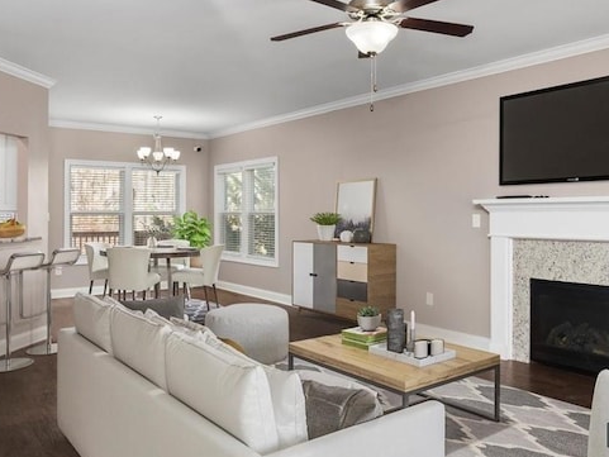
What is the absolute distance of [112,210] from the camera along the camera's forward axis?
8234 mm

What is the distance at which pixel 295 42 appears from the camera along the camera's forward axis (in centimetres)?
418

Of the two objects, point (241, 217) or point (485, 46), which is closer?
point (485, 46)

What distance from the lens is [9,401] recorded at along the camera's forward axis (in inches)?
141

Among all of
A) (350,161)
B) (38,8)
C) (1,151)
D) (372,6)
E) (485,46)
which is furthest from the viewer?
(350,161)

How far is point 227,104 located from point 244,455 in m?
5.60

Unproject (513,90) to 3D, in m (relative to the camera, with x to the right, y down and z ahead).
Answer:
(1.85, -1.22, 4.67)

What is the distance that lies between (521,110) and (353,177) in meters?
2.19

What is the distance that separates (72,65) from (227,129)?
3726 millimetres

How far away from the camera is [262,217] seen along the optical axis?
800 cm

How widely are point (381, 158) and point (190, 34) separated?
2.71 m

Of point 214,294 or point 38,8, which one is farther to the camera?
point 214,294

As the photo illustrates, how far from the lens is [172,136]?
866 centimetres

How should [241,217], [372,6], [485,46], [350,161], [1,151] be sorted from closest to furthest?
[372,6], [485,46], [1,151], [350,161], [241,217]

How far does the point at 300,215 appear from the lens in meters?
7.19

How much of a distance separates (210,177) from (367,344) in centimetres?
626

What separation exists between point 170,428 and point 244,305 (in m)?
2.86

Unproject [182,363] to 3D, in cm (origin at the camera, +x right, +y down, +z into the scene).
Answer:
(-41, 46, 180)

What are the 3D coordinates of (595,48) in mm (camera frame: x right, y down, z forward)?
(2273, -1404, 4111)

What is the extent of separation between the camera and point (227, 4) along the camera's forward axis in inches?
134

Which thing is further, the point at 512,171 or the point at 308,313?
the point at 308,313

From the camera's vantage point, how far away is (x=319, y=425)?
1713 mm

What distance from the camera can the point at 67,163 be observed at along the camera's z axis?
775 centimetres
